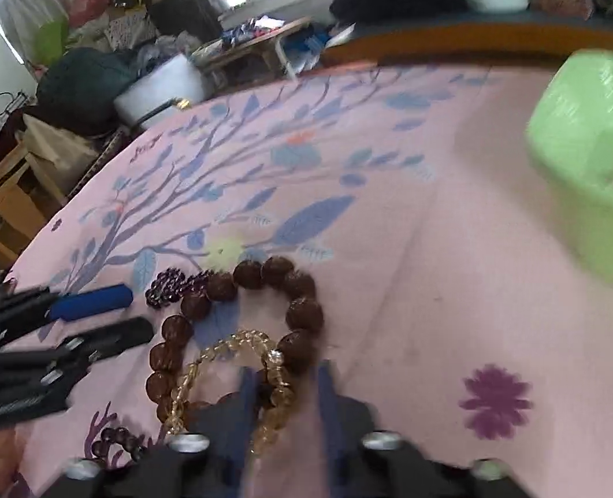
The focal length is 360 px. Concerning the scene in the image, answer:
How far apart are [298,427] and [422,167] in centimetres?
16.0

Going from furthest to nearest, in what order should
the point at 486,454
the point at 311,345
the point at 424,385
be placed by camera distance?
the point at 311,345, the point at 424,385, the point at 486,454

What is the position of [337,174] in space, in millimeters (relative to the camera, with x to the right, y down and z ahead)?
(21, -49, 231)

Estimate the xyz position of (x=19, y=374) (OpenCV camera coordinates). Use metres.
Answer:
(-0.136, 0.055, 0.119)

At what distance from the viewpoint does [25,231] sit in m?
1.17

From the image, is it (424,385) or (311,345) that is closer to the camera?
(424,385)

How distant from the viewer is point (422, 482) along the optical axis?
0.06 meters

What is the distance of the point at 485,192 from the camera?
0.552ft

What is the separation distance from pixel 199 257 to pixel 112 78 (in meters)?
1.64

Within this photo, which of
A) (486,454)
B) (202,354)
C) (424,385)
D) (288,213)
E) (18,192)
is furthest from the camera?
(18,192)

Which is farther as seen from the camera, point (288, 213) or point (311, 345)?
point (288, 213)

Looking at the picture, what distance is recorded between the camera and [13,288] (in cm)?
39.5

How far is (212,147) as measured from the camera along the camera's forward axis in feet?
1.23

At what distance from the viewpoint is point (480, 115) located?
0.23 meters

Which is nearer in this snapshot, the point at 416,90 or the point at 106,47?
the point at 416,90

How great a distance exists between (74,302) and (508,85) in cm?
37.5

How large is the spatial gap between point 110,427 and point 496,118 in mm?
313

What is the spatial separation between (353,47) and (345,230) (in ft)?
1.02

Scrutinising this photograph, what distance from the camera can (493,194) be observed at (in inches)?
6.48

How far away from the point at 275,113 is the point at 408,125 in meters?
0.18

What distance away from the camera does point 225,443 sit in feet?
0.24

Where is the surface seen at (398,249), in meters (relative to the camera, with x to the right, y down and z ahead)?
(0.044, 0.000, 0.164)

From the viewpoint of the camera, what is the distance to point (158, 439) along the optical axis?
0.449 ft
